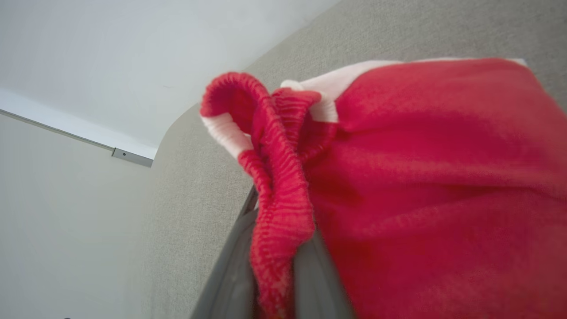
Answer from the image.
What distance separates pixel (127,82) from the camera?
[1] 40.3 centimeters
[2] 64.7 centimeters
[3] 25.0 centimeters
2

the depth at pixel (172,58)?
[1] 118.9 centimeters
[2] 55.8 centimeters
2

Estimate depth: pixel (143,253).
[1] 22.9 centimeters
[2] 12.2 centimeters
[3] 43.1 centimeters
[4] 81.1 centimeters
3

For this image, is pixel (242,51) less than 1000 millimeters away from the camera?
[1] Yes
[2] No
1

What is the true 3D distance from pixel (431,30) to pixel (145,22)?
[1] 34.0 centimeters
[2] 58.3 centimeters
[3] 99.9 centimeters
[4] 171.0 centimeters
2

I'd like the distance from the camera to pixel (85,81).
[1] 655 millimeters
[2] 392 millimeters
1

